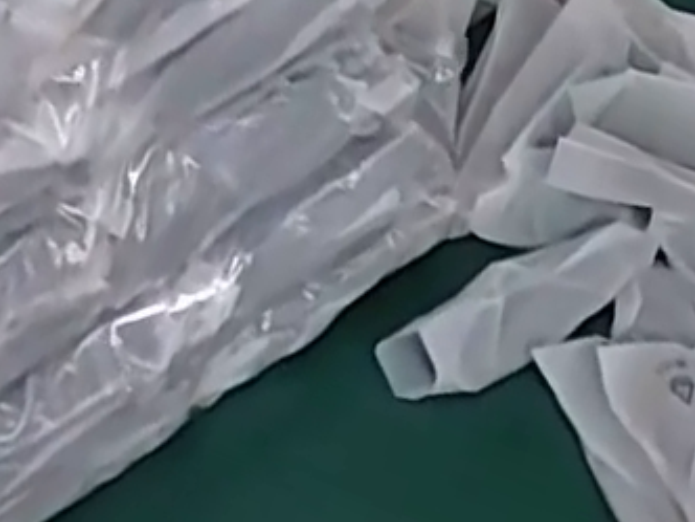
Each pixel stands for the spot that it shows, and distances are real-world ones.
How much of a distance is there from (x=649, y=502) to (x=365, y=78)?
219 mm

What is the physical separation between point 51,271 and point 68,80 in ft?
0.248

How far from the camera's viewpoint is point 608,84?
0.642m

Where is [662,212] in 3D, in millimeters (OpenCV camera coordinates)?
(151, -23, 597)

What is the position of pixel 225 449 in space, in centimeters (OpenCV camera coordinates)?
(-5.9, 9.2, 63.1)

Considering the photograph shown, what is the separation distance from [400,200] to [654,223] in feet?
0.423

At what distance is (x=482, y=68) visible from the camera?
26.18 inches

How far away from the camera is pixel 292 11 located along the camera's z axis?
45.9cm

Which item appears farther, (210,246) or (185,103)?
(210,246)

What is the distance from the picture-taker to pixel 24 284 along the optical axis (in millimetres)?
458

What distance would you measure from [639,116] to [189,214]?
25.1 centimetres

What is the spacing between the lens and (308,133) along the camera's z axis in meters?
0.500

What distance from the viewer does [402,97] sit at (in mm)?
517

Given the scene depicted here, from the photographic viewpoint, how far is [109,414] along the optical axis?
0.517 metres

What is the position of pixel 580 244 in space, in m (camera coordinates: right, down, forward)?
(0.111, -0.008, 0.598)

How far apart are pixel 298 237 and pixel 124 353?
86 mm

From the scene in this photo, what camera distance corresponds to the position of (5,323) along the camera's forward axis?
46.1 centimetres

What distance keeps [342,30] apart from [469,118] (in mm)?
162

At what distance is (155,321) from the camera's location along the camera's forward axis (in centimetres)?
50.3
